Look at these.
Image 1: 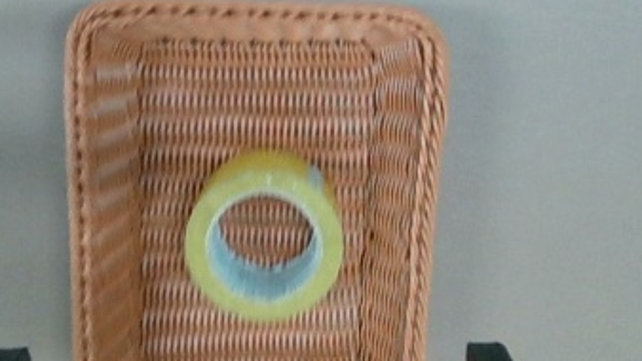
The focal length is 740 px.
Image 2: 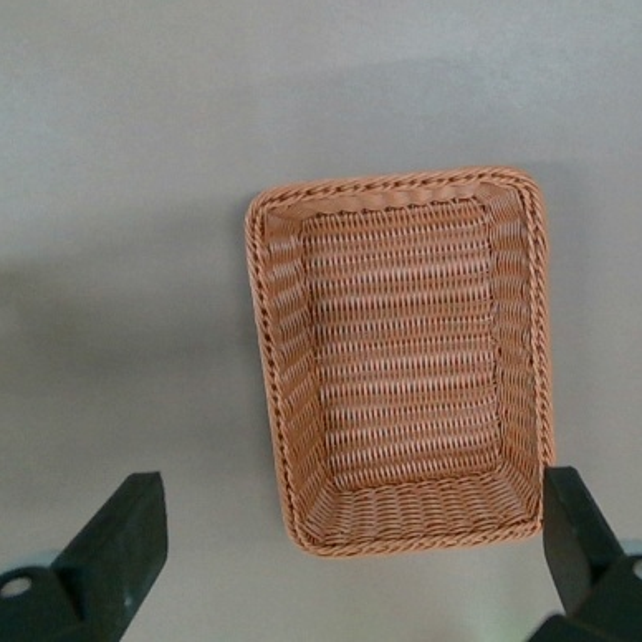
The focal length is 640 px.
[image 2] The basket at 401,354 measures 9.5 in across.
